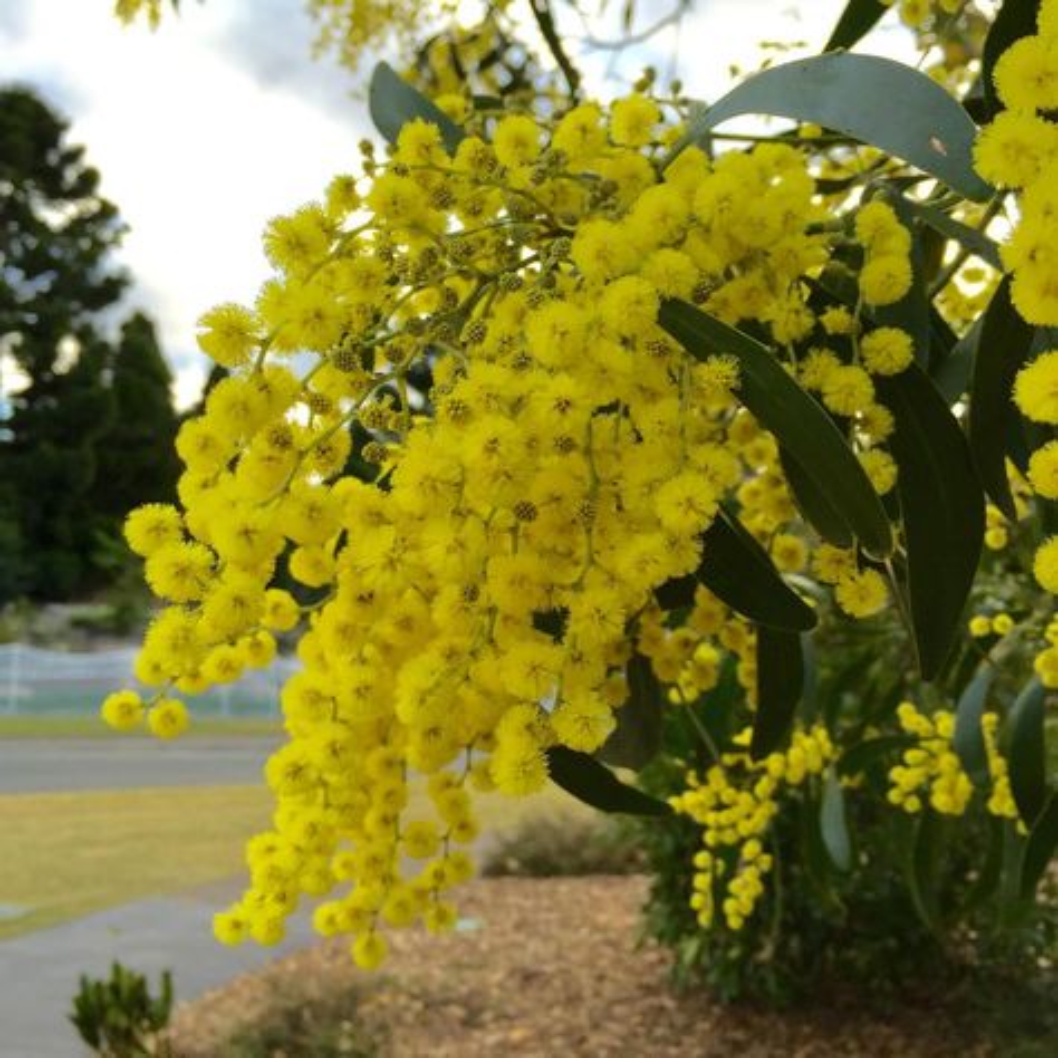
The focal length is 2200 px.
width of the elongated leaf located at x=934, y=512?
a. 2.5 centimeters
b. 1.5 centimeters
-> b
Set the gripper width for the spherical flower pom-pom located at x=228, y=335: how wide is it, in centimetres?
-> 1.0 centimeters
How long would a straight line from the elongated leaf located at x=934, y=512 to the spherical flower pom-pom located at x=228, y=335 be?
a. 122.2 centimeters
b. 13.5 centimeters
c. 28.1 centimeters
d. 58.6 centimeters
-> b
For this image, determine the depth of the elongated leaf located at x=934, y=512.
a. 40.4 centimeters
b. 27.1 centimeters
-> a
